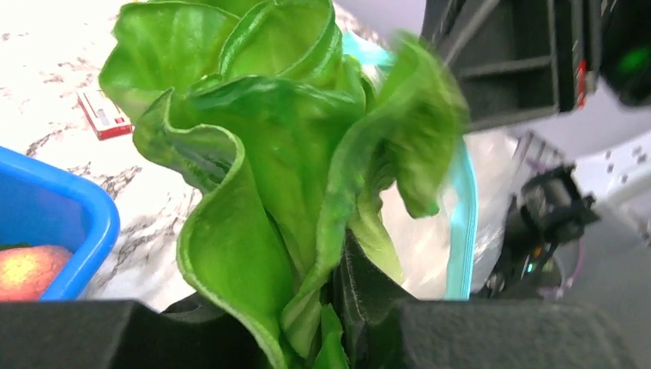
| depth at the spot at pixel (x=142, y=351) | 32 millimeters |
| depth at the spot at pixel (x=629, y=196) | 422 millimeters |
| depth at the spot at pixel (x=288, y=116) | 84 millimeters |
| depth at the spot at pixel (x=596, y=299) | 552 millimeters |
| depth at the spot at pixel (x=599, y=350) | 31 millimeters |
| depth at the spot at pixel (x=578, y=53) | 162 millimeters |
